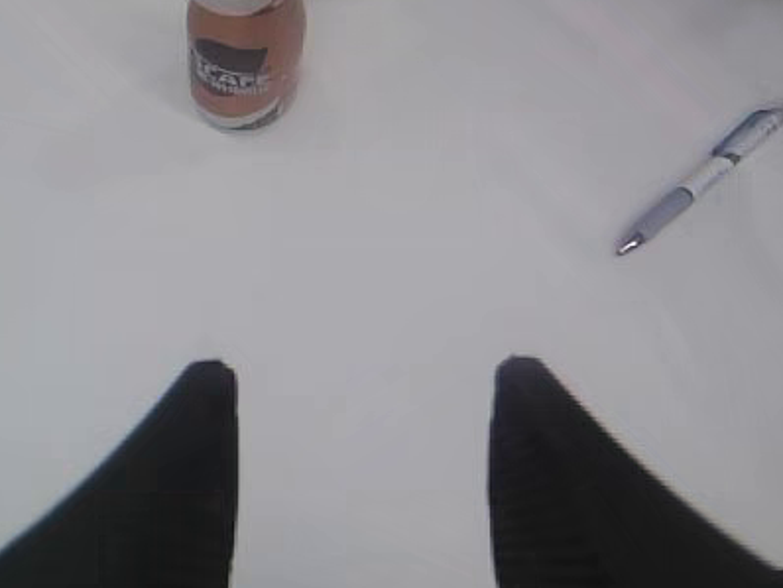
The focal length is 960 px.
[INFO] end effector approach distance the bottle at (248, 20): 13 in
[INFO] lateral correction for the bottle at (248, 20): left
